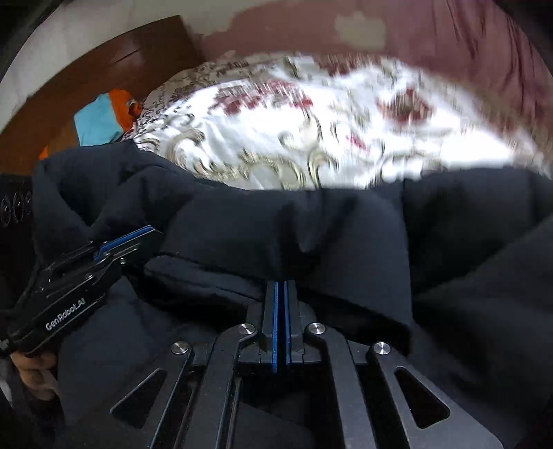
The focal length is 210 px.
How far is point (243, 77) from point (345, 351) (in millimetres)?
741

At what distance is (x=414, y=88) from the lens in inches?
11.09

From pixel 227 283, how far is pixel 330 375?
7.1cm

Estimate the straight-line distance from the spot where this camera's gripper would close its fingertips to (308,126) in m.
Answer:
0.177

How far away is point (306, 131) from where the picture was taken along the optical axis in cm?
21.0

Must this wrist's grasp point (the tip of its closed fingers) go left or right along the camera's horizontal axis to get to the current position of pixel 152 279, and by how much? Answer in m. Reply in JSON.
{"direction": "left", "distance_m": 0.077}

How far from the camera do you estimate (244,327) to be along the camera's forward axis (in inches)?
2.95

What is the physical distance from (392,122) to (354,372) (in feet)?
1.131

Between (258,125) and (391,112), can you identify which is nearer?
(258,125)

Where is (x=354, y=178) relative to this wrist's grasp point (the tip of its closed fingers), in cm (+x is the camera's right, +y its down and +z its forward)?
(7.5, -9.1, 6.7)

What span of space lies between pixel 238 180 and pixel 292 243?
0.117 metres

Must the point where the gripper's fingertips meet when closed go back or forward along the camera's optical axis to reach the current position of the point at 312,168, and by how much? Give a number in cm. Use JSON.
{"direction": "forward", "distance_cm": 6.9}

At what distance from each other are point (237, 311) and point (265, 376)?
4.4cm

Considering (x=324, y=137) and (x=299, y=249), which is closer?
(x=299, y=249)

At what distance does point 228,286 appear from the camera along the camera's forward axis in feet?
0.348

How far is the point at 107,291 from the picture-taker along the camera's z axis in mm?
98

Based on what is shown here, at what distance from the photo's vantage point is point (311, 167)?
0.652 ft

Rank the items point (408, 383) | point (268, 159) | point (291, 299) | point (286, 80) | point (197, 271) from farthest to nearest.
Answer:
point (286, 80)
point (268, 159)
point (197, 271)
point (291, 299)
point (408, 383)

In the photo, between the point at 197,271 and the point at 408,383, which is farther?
the point at 197,271

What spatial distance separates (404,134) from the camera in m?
0.219

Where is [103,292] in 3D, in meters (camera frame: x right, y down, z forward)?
(-0.106, 0.036, 0.094)

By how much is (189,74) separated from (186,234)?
111.5cm

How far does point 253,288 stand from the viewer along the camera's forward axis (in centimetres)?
10.5

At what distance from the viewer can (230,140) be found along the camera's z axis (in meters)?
0.211

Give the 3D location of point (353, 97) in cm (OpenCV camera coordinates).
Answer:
(12.9, -23.0, 28.9)

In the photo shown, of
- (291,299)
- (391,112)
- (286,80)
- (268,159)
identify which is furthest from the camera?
(286,80)

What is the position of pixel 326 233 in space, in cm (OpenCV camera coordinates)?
(2.3, 0.0, 9.9)
